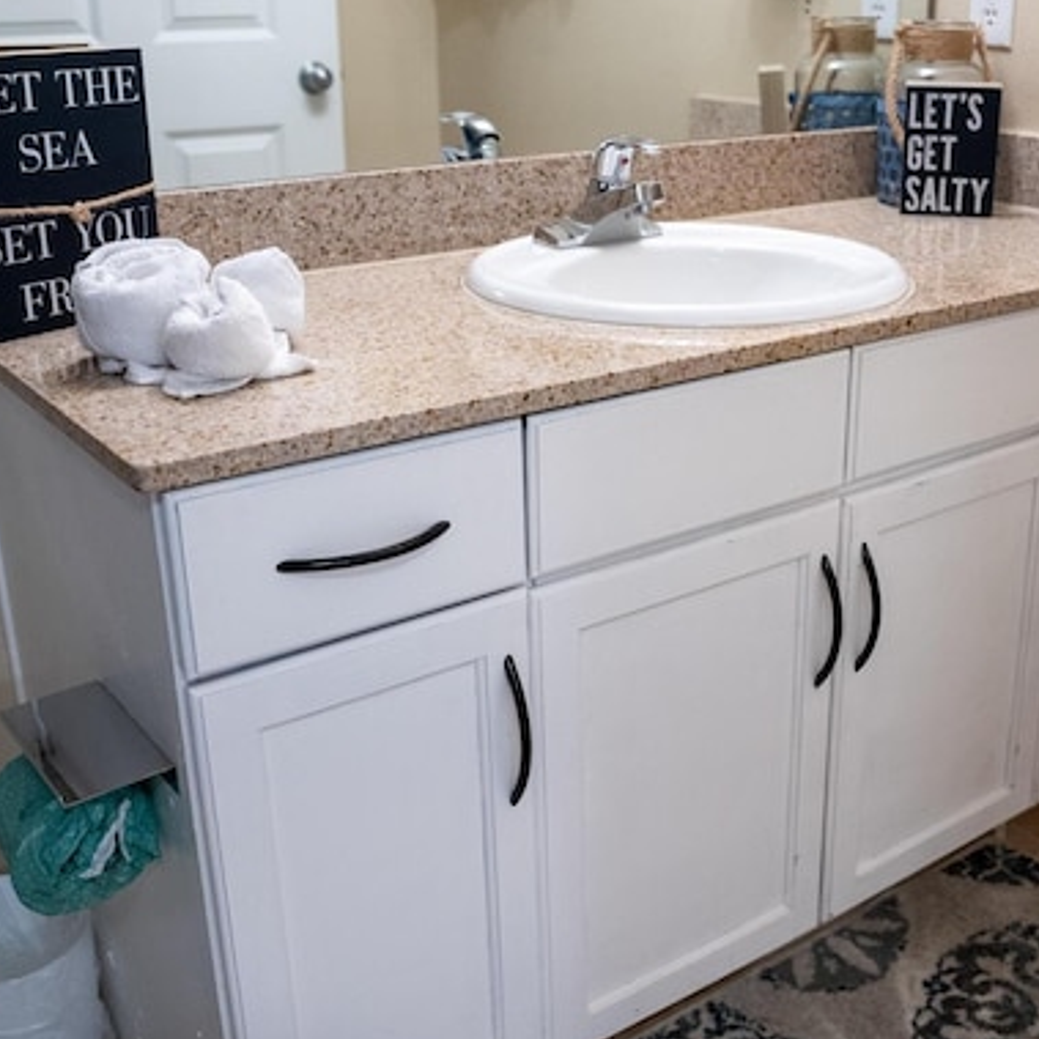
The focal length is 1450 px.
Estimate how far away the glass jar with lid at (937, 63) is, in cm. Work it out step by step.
Opposite edges: (927, 20), (897, 206)
Real size ≈ 27.1 cm
Apparent size = sqrt((927 - 897)^2 + (206 - 20)^2) = 188 px
Depth = focal length * real size / apparent size = 1450 * 27.1 / 188 = 209.0 cm
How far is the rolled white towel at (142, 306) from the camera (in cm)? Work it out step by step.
Opposite edges: (142, 238), (142, 382)
Real size ≈ 12.4 cm
Apparent size = 382 - 238 = 144 px
Depth = focal length * real size / apparent size = 1450 * 12.4 / 144 = 124.9 cm
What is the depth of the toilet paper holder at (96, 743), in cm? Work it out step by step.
Opposite edges: (1, 713), (172, 768)
Real size ≈ 15.8 cm
Apparent size = sqrt((172 - 1)^2 + (768 - 713)^2) = 180 px
Depth = focal length * real size / apparent size = 1450 * 15.8 / 180 = 127.3 cm
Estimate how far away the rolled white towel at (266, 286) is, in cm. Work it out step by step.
Opposite edges: (219, 262), (302, 333)
Real size ≈ 9.9 cm
Apparent size = sqrt((302 - 219)^2 + (333 - 262)^2) = 109 px
Depth = focal length * real size / apparent size = 1450 * 9.9 / 109 = 131.7 cm
